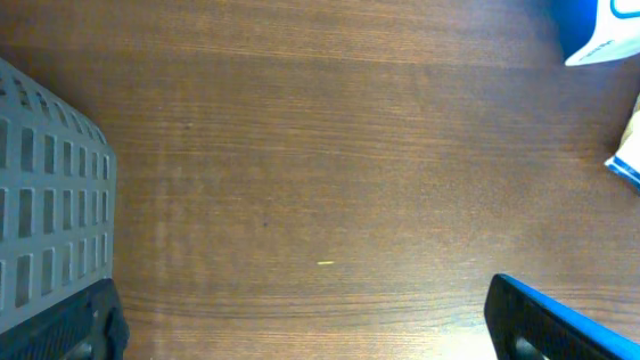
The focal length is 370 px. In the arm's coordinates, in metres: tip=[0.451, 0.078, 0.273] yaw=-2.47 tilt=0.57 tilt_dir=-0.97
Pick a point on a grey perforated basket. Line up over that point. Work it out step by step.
Grey perforated basket: pixel (27, 156)
Where the gripper would land: (293, 231)
Error right in the picture ≈ -0.149 m
Error up in the picture ≈ 0.051 m
Picture right, in the arm's axes = (cos(yaw), sin(yaw)) = (cos(-2.47), sin(-2.47)) = (-0.783, -0.622)
Picture up, in the arm's axes = (-sin(yaw), cos(yaw)) = (0.622, -0.783)
Move = error right * picture right + error up * picture up = -0.149 * (-0.783, -0.622) + 0.051 * (0.622, -0.783) = (0.148, 0.053) m
Target = tip + move = (0.451, 0.078) + (0.148, 0.053) = (0.599, 0.131) m
Distance to move = sqrt(0.148^2 + 0.053^2) = 0.157 m
Lined up to begin with (within 0.02 m)? 0.157 >= 0.02, so no
